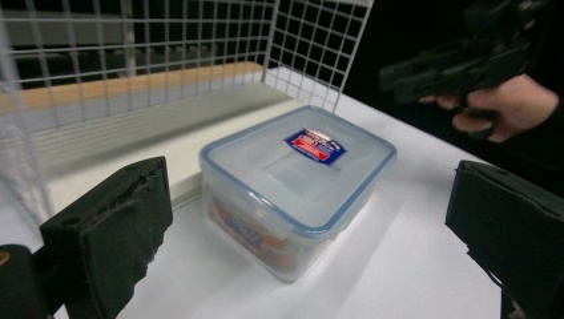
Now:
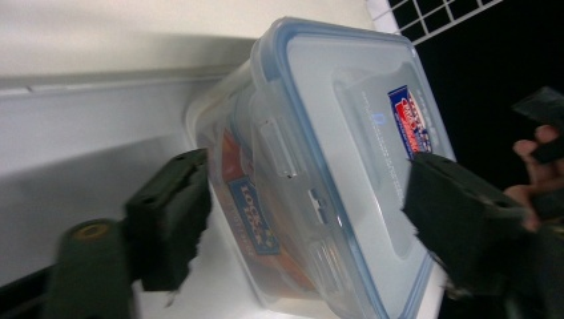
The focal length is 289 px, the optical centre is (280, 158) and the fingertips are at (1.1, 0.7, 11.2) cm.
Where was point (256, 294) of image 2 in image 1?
[279, 277]
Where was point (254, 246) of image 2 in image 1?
[255, 246]
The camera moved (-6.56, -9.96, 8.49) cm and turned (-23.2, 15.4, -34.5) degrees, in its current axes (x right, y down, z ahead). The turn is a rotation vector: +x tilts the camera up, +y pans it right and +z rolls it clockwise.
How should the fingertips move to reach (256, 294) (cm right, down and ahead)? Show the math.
Match in image 1: (279, 277)
Lens distortion: small
With the camera's turn undone = (279, 277) rotated by (23.2, -15.4, 34.5) degrees = (172, 119)
Shift in y = 119 - 294 = -175 px
Pixels from centre = 119 - 158 = -39 px
Depth = (focal length * move down - pixels from centre * move ahead) / shift = (289 * (-9.96) - (-39) * 8.49) / (-175) = (-2878.44 - (-331.11)) / (-175) = -2547.33 / (-175) = 14.6 cm
Right of the camera = (x - centre x) * depth / focal length = (256 - 280) * 14.6 / 289 = -1.2 cm
Down from the camera = (y - centre y) * depth / focal length = (294 - 158) * 14.6 / 289 = 6.9 cm
From the fingertips = (right, down, depth) - fingertips = (-1.2, 6.9, 14.6) - (1.1, 0.7, 11.2) = (-2.3, 6.2, 3.4) cm
Between the fingers? no
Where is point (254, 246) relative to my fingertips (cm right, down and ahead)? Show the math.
Match in image 1: (255, 246)
Lens distortion: small
With the camera's turn undone = (255, 246) rotated by (23.2, -15.4, 34.5) degrees = (165, 79)
Shift in y = 79 - 246 = -167 px
Pixels from centre = 79 - 158 = -79 px
Depth = (focal length * move down - pixels from centre * move ahead) / shift = (289 * (-9.96) - (-79) * 8.49) / (-167) = (-2878.44 - (-670.71)) / (-167) = -2207.73 / (-167) = 13.2 cm
Right of the camera = (x - centre x) * depth / focal length = (254 - 280) * 13.2 / 289 = -1.2 cm
Down from the camera = (y - centre y) * depth / focal length = (246 - 158) * 13.2 / 289 = 4.0 cm
From the fingertips = (right, down, depth) - fingertips = (-1.2, 4.0, 13.2) - (1.1, 0.7, 11.2) = (-2.3, 3.3, 2.0) cm
Between the fingers? no
